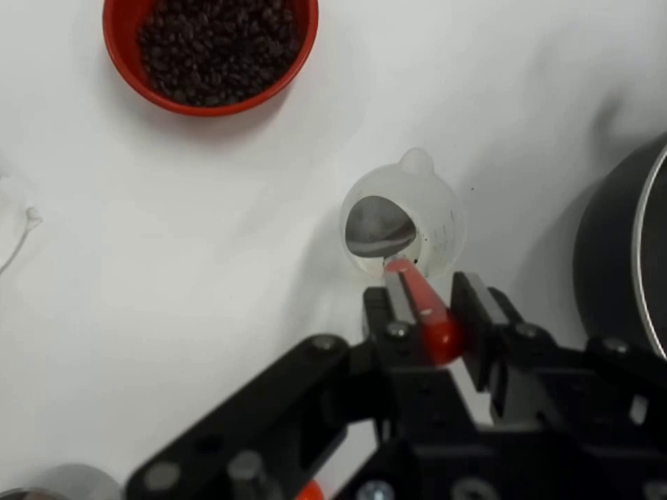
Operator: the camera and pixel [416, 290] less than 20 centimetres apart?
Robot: Yes
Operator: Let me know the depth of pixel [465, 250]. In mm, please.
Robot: 415 millimetres, roughly.
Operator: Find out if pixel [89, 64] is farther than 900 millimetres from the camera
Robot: No
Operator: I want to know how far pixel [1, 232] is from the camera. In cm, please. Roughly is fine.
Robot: It's roughly 41 centimetres from the lens.
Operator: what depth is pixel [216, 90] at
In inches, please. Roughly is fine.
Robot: 16 inches.
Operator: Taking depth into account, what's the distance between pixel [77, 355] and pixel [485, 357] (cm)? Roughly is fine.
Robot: Best guess: 37 centimetres.
